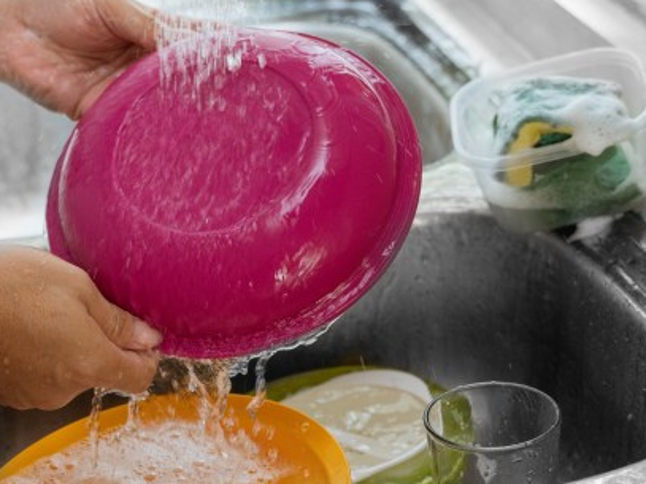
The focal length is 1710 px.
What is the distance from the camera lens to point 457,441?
1083mm

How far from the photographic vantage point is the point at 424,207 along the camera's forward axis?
1.33 m

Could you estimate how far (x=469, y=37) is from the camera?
1.64 metres

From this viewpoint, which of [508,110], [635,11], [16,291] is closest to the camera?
[16,291]

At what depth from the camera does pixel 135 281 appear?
1.00 meters

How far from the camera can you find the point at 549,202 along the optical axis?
1.22 meters

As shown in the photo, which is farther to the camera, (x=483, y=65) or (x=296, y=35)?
(x=483, y=65)

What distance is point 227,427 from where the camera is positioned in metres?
1.19

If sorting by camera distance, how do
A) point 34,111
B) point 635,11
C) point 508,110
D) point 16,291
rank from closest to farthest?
point 16,291 → point 508,110 → point 635,11 → point 34,111

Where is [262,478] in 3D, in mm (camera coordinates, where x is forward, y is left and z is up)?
(1136, 40, -156)

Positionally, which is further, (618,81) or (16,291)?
(618,81)

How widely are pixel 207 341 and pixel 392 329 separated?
382 millimetres

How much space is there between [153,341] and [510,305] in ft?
1.31

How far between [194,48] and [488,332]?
38cm

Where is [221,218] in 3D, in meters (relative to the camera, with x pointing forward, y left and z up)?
(1.00, 0.06, 0.01)

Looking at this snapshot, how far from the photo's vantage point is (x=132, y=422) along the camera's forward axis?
121cm

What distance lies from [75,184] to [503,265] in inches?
15.7

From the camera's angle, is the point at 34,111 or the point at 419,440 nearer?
the point at 419,440

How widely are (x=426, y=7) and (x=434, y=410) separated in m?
0.73

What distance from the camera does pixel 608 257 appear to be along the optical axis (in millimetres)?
1213

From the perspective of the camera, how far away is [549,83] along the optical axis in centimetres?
125

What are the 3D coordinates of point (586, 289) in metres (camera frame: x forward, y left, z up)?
(1.22, -0.19, -0.03)

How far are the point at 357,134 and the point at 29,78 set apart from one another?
0.37 meters
